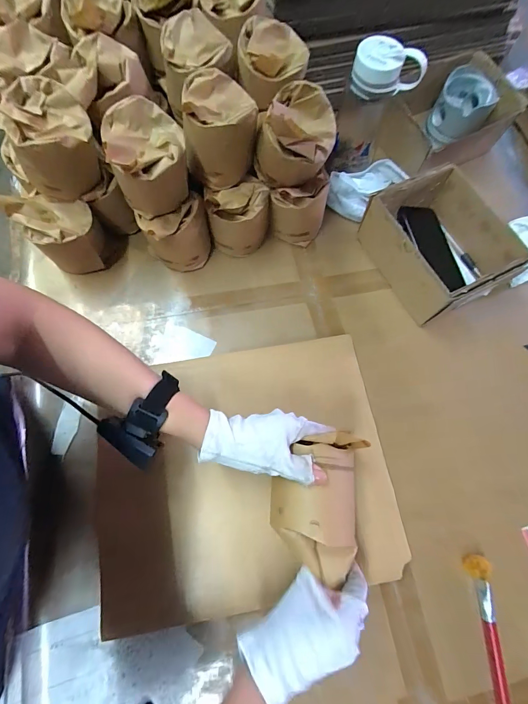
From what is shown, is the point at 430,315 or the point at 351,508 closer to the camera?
the point at 351,508

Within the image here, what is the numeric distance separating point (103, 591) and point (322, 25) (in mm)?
869

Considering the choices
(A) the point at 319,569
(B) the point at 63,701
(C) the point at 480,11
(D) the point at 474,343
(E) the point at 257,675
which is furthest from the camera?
(C) the point at 480,11

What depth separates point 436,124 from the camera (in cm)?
60.9

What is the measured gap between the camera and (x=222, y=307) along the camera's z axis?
519 millimetres

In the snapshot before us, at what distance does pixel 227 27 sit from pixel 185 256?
310 millimetres

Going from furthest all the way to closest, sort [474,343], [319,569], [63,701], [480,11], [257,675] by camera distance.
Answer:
[480,11], [474,343], [63,701], [319,569], [257,675]

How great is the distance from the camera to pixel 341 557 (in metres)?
0.337

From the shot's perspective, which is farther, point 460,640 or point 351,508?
point 460,640

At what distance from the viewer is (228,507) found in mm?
413

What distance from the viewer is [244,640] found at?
0.974 feet

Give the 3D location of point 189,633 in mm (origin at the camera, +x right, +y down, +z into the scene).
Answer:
(-90, 340, 394)

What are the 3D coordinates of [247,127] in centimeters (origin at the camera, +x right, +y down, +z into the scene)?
(-2.0, -27.4, 39.8)

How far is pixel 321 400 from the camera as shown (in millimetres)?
455

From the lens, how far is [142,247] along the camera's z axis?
0.550 meters

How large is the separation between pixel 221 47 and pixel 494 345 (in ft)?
1.863

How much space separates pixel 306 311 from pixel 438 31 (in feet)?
1.944

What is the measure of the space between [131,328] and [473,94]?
2.342 feet

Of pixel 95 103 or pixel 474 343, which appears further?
pixel 474 343

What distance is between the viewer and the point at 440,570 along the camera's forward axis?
0.409 metres

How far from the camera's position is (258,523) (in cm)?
40.5

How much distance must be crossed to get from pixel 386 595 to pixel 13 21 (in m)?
0.844

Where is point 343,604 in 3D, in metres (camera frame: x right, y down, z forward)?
(0.075, 0.237, 0.306)
